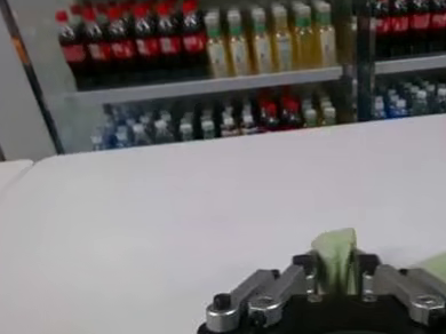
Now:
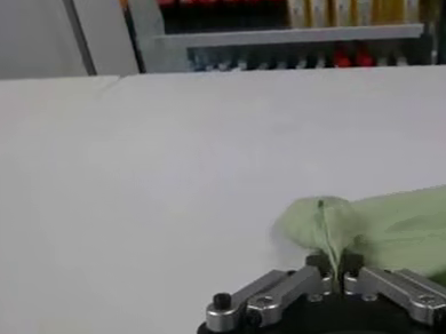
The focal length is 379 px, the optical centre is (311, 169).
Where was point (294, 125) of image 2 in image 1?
[240, 208]
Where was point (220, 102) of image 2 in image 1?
[157, 187]
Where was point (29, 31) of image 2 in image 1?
out of view
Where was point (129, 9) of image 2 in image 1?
[32, 67]
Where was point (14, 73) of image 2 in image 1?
out of view
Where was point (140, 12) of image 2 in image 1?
[46, 70]
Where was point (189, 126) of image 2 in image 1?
[128, 221]
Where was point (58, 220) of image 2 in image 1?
out of view
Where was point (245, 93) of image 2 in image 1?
[182, 173]
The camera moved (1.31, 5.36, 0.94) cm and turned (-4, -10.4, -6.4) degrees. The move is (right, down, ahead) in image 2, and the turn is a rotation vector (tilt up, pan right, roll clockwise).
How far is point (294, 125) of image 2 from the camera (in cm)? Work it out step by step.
In image 1: (240, 208)
Lens distortion: small
Corrected for the turn = (240, 208) rotated by (4, 10.4, 6.4) degrees = (307, 177)
Parallax in y = 177 - 125 = 52 px
Pixels from centre = 177 - 169 = 8 px
Depth = (focal length × move down - pixels from centre × move ahead) / parallax = (379 × 5.36 - 8 × 0.94) / 52 = (2031.44 - 7.52) / 52 = 2023.92 / 52 = 38.9 cm
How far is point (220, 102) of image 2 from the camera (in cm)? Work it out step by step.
In image 1: (157, 187)
Lens distortion: small
Corrected for the turn = (157, 187) rotated by (4, 10.4, 6.4) degrees = (233, 148)
Parallax in y = 148 - 102 = 46 px
Pixels from centre = 148 - 169 = -21 px
Depth = (focal length × move down - pixels from centre × move ahead) / parallax = (379 × 5.36 - (-21) × 0.94) / 46 = (2031.44 - (-19.74)) / 46 = 2051.18 / 46 = 44.6 cm
